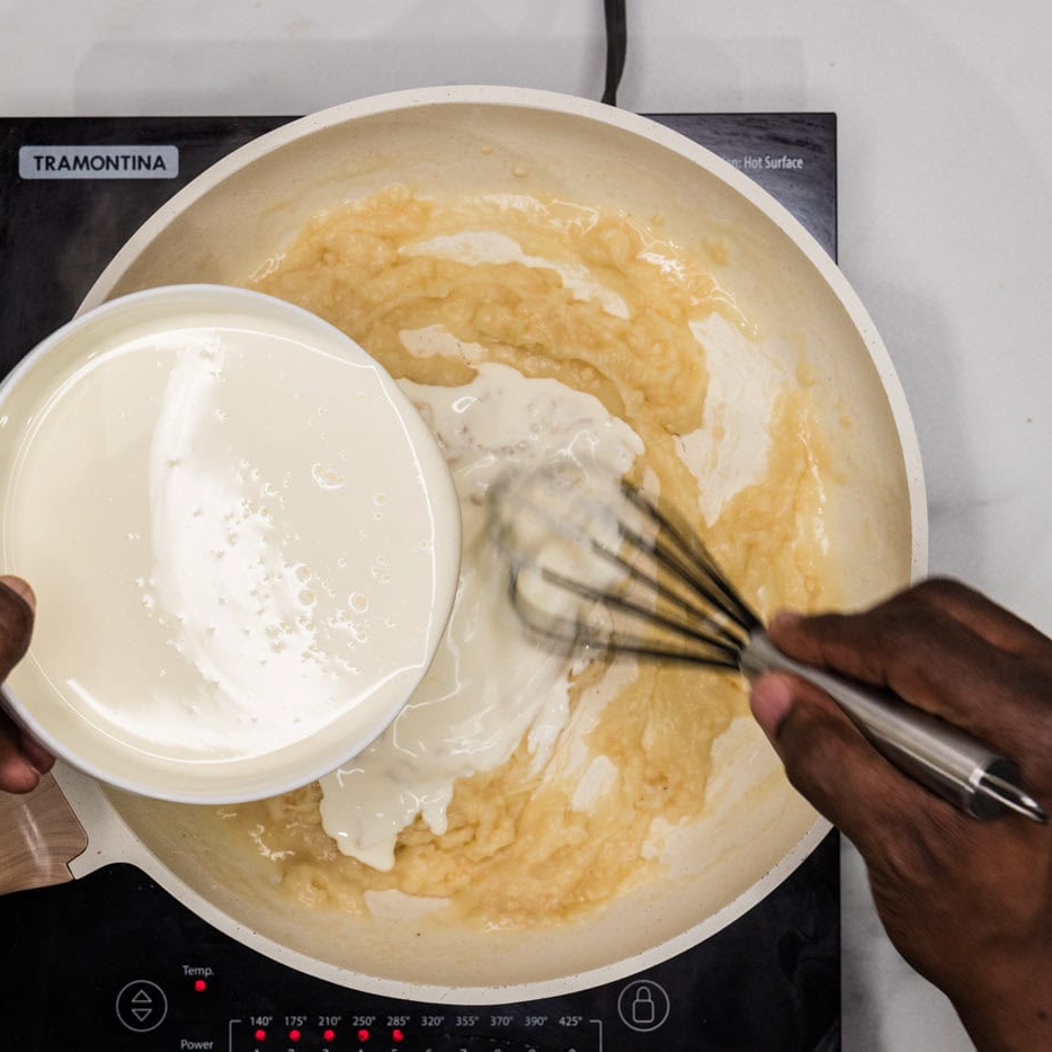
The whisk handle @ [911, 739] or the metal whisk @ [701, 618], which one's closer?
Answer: the whisk handle
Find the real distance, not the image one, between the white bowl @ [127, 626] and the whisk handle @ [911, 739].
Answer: about 9.0 inches
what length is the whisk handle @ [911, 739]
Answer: about 3.5 inches
